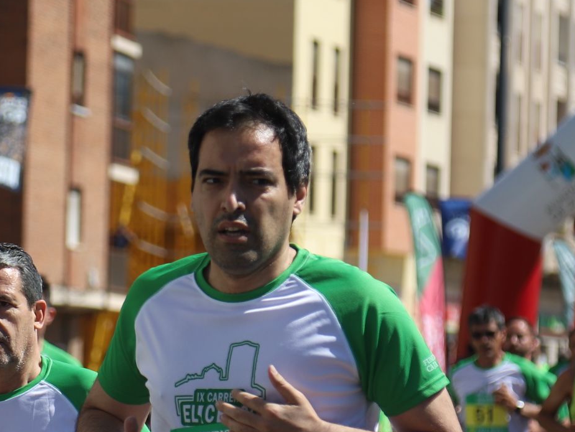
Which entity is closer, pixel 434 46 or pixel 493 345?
pixel 493 345

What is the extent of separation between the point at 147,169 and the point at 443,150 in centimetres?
1549

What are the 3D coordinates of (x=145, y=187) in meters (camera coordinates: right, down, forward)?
(-3.35, -0.67, 49.31)

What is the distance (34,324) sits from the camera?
563 cm

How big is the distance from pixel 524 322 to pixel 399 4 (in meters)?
43.8

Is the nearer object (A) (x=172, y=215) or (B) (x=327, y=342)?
(B) (x=327, y=342)

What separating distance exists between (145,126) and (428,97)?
14.4 m

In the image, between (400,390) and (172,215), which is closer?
(400,390)

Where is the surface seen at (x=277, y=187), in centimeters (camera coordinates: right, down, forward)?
(-2, -6, 417)

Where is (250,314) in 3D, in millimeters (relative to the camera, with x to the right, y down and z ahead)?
(-74, 198, 4221)

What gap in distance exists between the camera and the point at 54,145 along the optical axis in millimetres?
41828

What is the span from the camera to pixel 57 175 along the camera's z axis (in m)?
41.9

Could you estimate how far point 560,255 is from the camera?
29957 mm

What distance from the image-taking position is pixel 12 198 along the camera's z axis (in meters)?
40.2

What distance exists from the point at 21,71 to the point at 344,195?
1739 centimetres

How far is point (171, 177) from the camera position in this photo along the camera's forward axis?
175 feet

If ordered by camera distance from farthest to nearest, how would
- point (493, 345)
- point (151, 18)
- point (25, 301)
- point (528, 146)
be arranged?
point (528, 146) → point (151, 18) → point (493, 345) → point (25, 301)

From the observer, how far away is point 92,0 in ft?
144

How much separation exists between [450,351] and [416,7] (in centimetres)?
1524

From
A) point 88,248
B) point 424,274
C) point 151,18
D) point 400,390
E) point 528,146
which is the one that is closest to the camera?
point 400,390

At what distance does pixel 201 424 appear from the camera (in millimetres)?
4210

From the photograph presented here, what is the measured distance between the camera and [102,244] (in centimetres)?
4421

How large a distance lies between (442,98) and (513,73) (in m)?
7.00
